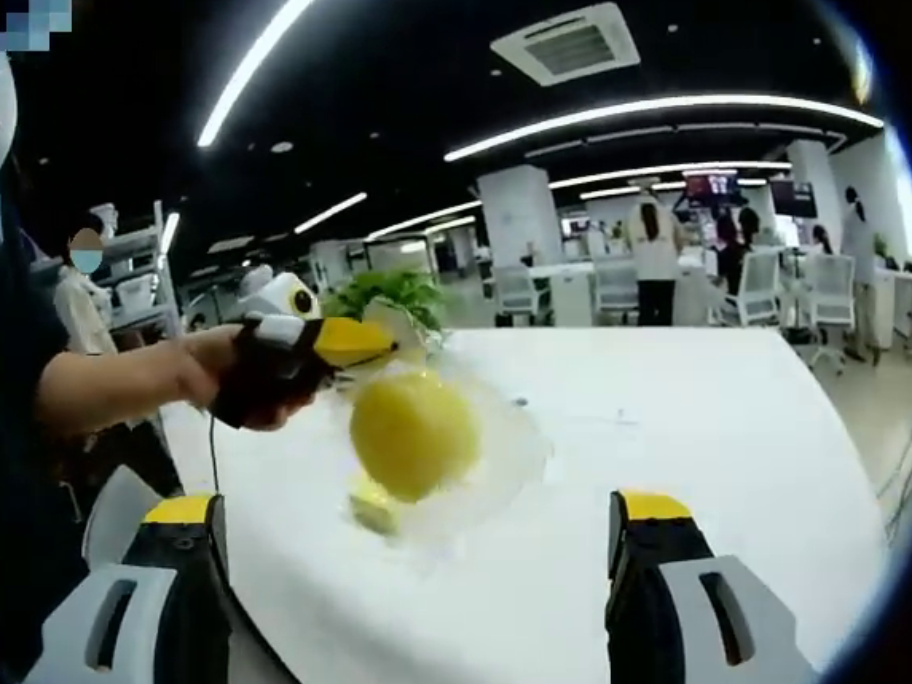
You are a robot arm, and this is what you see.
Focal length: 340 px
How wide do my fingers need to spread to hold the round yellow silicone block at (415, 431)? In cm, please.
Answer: 6.7cm.
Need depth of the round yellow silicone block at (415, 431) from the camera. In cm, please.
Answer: 16.6cm.
